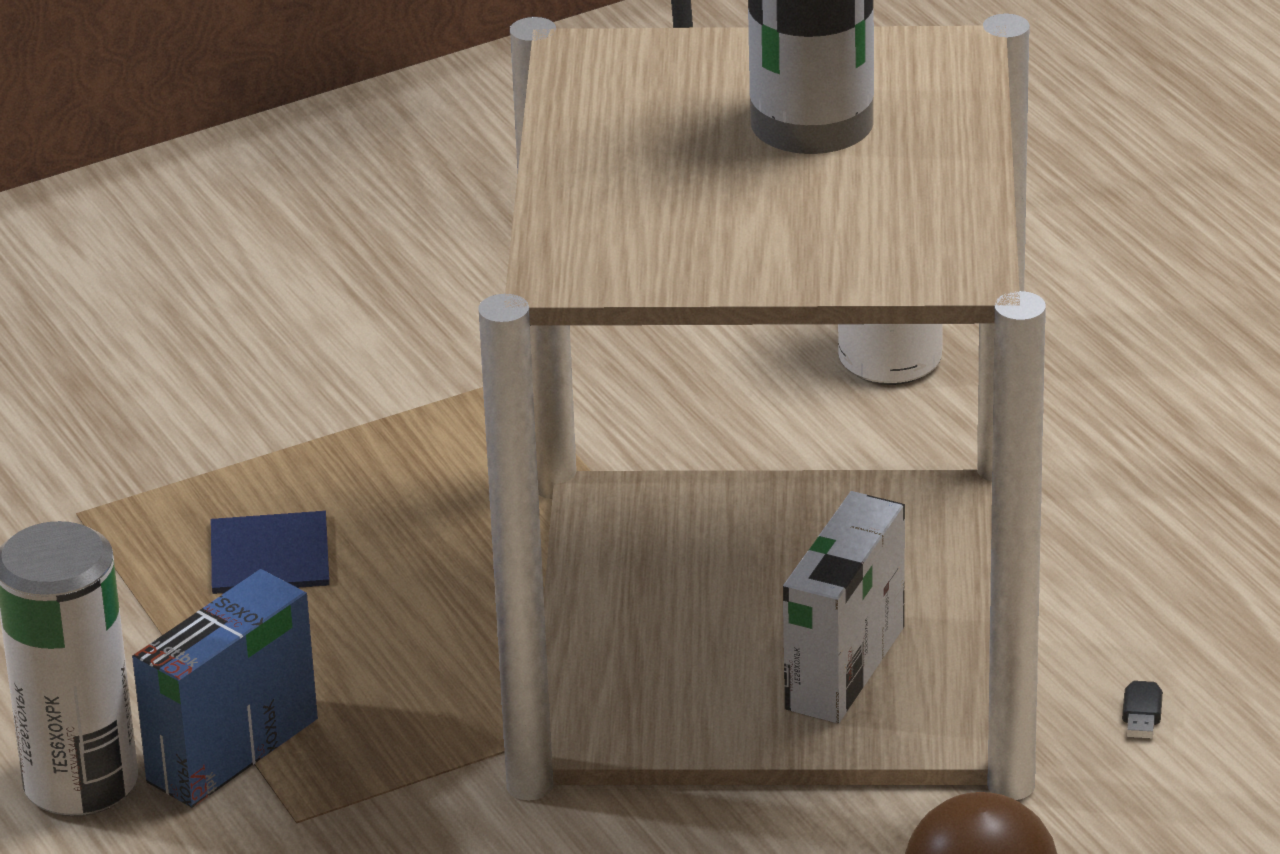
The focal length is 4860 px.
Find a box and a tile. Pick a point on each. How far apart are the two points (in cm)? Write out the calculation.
Box: at (225, 687), depth: about 220.0 cm
Tile: at (270, 549), depth: about 236.9 cm
Offset in the image plane: about 5.9 cm
Depth offset = 236.9 - 220.0 = 16.9 cm
Distance = sqrt(offset in the image plane^2 + depth offset^2) = sqrt(5.9^2 + 16.9^2) = 17.9 cm
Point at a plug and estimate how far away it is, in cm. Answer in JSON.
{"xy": [1142, 708], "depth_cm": 224.3}
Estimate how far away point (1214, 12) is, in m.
2.771
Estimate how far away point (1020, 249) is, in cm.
231.3
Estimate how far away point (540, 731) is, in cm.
219.2
